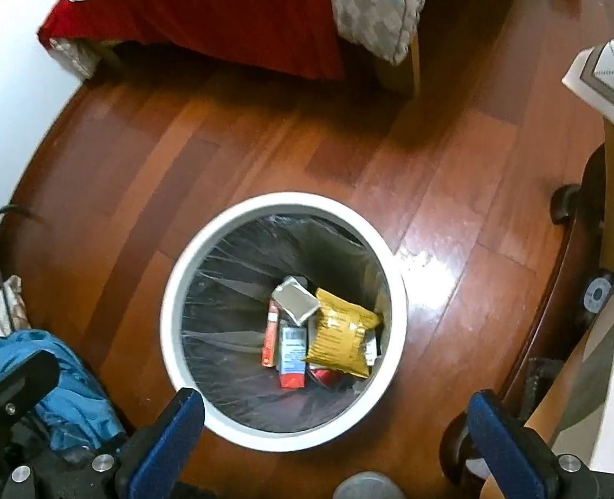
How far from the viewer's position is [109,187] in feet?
2.855

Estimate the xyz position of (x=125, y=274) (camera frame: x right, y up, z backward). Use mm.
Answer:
(-441, -47, -727)

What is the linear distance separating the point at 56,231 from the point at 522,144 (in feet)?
4.412

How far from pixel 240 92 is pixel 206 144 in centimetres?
18.0

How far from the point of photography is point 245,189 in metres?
0.695

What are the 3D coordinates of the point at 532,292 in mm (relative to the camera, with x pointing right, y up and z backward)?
(375, -60, -463)

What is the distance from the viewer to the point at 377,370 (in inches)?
10.14

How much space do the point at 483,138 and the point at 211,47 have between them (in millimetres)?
676

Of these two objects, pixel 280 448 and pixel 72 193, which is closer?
pixel 280 448

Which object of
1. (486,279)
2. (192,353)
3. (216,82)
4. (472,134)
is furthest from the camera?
(216,82)

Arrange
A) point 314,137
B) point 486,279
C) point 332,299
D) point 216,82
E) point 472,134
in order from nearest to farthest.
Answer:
point 332,299 → point 486,279 → point 472,134 → point 314,137 → point 216,82

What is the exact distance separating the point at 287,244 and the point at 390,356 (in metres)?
0.182

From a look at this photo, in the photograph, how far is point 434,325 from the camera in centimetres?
49.6

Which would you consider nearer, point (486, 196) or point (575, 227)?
point (575, 227)

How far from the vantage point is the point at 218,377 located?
34.6cm

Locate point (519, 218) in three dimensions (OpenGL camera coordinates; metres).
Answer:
(0.377, 0.069, -0.510)

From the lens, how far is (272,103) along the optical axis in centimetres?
76.8

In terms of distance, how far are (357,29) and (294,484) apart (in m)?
0.774

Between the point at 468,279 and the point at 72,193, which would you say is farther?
the point at 72,193

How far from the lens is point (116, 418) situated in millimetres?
538

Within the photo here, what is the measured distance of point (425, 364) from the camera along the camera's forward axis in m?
0.480

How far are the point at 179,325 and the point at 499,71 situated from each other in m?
0.848

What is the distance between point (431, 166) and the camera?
59.3cm
